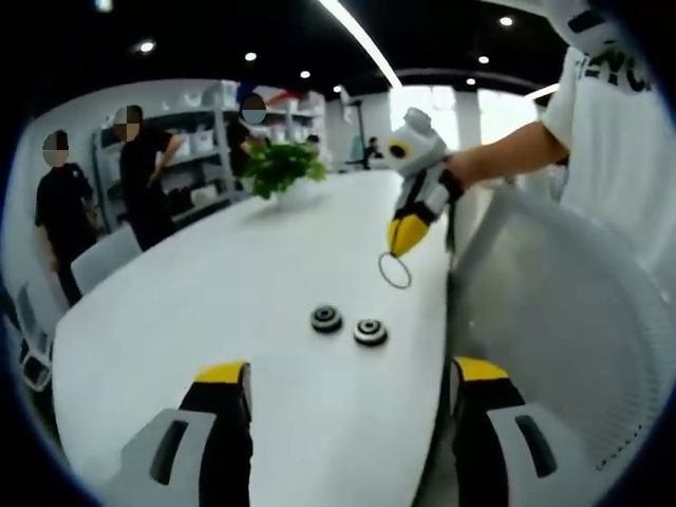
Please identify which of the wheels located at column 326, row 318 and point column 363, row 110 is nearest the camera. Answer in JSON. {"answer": "wheels located at column 326, row 318"}
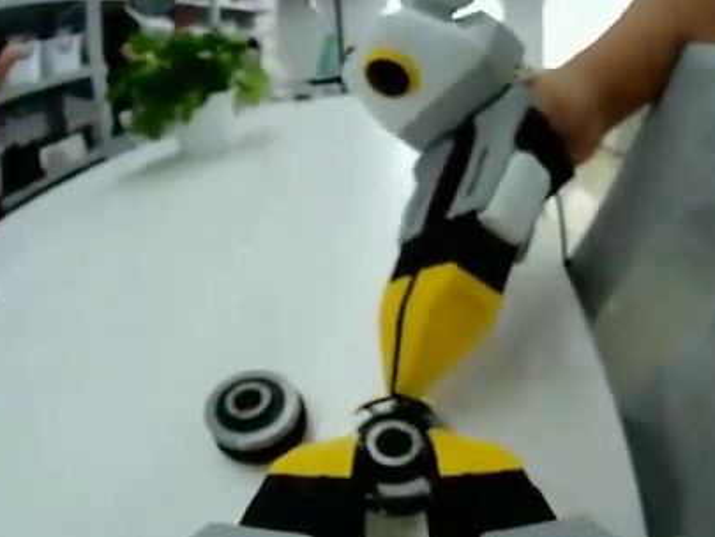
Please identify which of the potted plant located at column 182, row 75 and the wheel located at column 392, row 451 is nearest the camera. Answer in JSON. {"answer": "wheel"}
